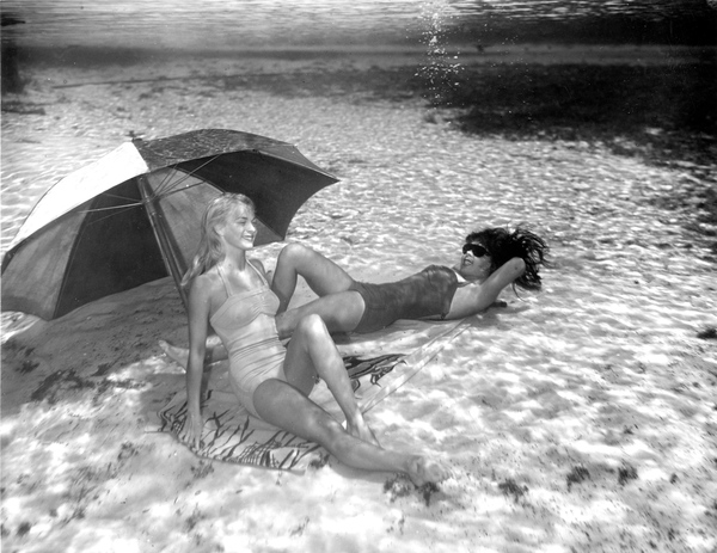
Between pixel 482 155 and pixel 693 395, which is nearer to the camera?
pixel 693 395

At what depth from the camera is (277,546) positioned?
2.40m

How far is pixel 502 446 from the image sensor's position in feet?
9.53

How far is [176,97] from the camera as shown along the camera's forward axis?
1067cm

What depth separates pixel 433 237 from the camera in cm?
530

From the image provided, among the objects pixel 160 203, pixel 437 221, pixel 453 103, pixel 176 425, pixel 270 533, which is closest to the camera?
pixel 270 533

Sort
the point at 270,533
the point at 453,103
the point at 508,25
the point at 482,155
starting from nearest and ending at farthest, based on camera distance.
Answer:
the point at 270,533 → the point at 482,155 → the point at 453,103 → the point at 508,25

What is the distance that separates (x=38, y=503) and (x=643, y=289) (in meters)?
4.02

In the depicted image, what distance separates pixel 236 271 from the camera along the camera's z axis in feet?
9.83

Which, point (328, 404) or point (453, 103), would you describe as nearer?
point (328, 404)

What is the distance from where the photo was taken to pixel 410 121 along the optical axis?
888 cm

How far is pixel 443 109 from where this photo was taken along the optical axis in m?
9.48

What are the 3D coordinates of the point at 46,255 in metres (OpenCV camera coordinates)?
(-1.86, -0.13, 3.55)

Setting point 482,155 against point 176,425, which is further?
point 482,155

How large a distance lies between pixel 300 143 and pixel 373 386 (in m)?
5.47

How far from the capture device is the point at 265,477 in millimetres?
2725

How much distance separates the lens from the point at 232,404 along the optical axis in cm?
312

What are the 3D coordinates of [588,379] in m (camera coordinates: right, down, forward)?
(1.31, 0.59, 3.40)

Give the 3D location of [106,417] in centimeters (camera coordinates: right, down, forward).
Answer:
(-139, 78, 331)

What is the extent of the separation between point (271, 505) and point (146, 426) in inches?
38.4

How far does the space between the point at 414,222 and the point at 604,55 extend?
9.40 m

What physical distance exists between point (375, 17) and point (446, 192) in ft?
27.6

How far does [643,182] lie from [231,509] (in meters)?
5.64
